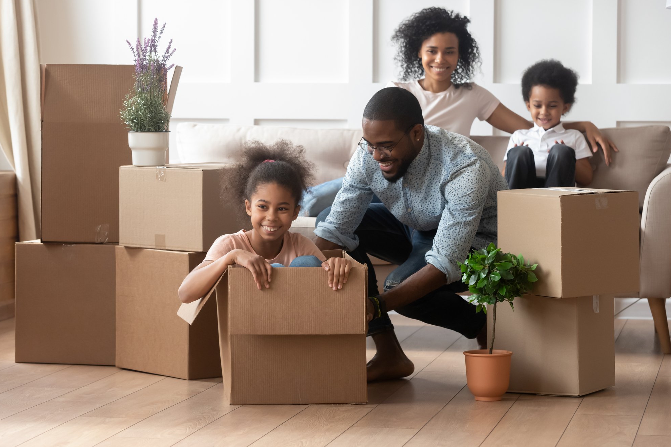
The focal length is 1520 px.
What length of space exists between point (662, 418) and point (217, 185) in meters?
1.38

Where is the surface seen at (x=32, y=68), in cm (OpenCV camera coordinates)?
(-134, -68, 671)

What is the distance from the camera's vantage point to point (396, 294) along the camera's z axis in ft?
12.9

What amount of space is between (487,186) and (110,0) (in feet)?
12.3

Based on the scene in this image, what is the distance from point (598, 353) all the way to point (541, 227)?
16.7 inches

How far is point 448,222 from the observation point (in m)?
3.99

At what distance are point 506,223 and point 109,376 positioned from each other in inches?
50.4

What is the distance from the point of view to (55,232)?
4625mm

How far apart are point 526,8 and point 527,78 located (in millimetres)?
980

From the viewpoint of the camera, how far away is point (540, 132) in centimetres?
579

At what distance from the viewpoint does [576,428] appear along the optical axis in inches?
134

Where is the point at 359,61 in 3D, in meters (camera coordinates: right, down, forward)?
(0.11, -0.75, 7.04)

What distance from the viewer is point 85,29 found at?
7.38m

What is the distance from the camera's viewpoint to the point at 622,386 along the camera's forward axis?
4117 mm

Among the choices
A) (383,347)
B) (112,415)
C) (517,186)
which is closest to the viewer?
(112,415)

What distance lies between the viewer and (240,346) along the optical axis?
3680 millimetres

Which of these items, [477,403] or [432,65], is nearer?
[477,403]

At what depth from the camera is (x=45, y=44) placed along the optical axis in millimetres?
7372

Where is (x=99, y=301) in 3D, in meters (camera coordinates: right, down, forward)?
(-0.72, 0.24, 4.64)

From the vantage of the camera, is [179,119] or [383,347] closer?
[383,347]

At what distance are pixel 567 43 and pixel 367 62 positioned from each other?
3.03ft

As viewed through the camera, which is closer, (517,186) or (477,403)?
(477,403)

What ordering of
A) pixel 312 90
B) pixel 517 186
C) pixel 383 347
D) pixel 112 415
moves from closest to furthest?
pixel 112 415, pixel 383 347, pixel 517 186, pixel 312 90
